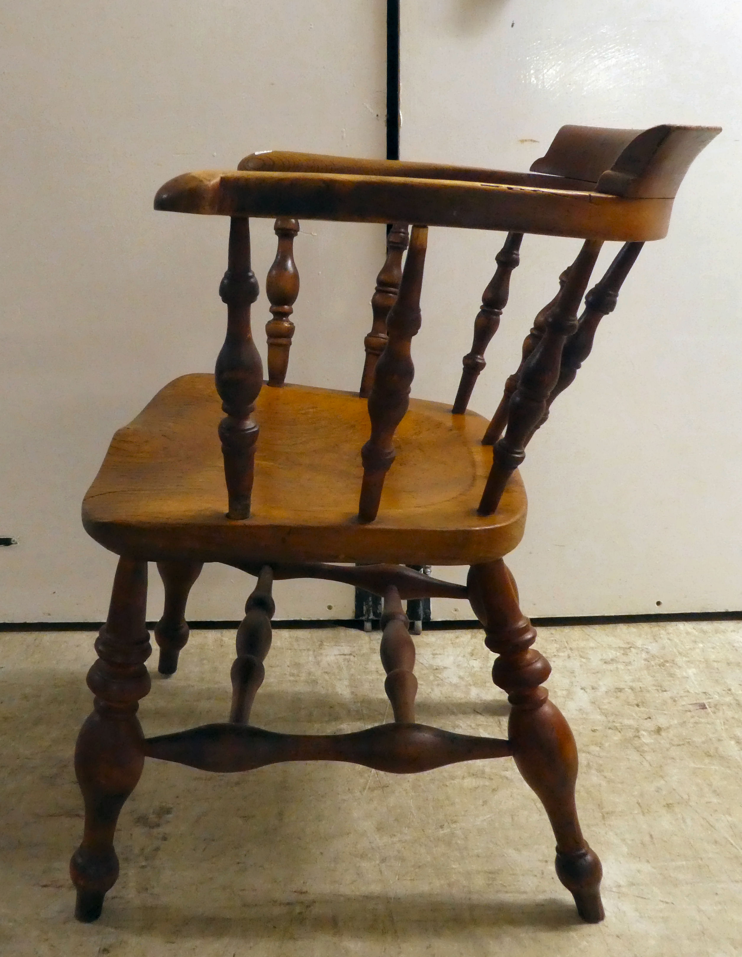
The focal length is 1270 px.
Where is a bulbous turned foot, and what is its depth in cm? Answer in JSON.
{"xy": [583, 882], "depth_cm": 132.3}
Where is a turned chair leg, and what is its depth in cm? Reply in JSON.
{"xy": [537, 728], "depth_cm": 128.9}
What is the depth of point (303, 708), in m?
1.70
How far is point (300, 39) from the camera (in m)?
1.64
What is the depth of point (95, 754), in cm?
126.7
